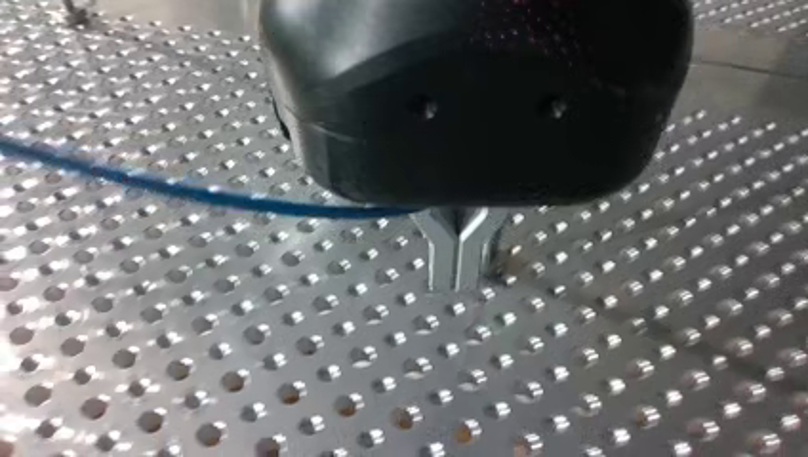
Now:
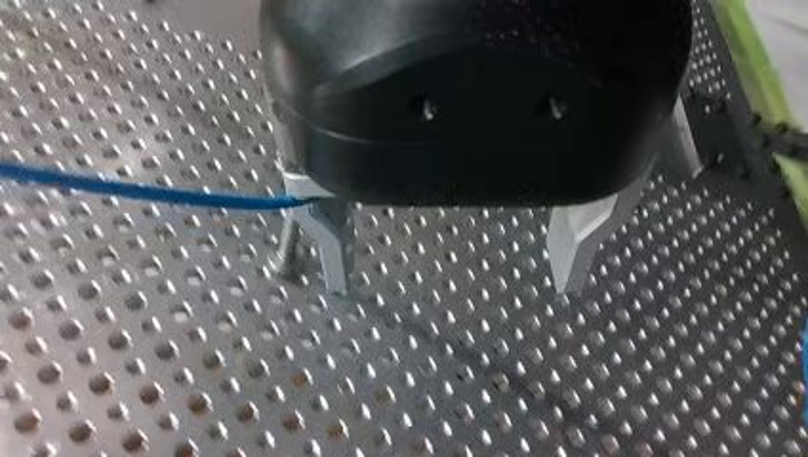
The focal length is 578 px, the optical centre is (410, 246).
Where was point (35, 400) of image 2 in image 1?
[216, 415]
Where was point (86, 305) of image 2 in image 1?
[271, 310]
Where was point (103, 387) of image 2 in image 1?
[291, 401]
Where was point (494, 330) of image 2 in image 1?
[775, 340]
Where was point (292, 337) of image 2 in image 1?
[505, 347]
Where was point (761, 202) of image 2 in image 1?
out of view
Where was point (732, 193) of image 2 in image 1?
out of view
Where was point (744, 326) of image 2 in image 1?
out of view
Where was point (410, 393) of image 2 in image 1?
[675, 420]
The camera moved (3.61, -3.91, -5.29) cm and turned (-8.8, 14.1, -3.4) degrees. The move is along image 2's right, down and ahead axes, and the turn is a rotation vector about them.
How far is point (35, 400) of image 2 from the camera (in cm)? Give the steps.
Same point in image 1: (216, 415)
Lens distortion: small
Corrected for the turn = (216, 415) rotated by (8.8, -14.1, 3.4) degrees = (41, 319)
Shift in y = 319 - 400 = -81 px
Pixels from centre = 319 - 246 = 73 px
Depth = (focal length · move down - pixels from centre · move ahead) / shift = (578 · (-3.91) - 73 · (-5.29)) / (-81) = (-2259.98 - (-386.17)) / (-81) = -1873.81 / (-81) = 23.1 cm
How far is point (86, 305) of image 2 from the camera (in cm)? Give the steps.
Same point in image 1: (271, 310)
Lens distortion: small
Corrected for the turn = (271, 310) rotated by (8.8, -14.1, 3.4) degrees = (107, 209)
Shift in y = 209 - 305 = -96 px
Pixels from centre = 209 - 246 = -37 px
Depth = (focal length · move down - pixels from centre · move ahead) / shift = (578 · (-3.91) - (-37) · (-5.29)) / (-96) = (-2259.98 - 195.73) / (-96) = -2455.71 / (-96) = 25.6 cm
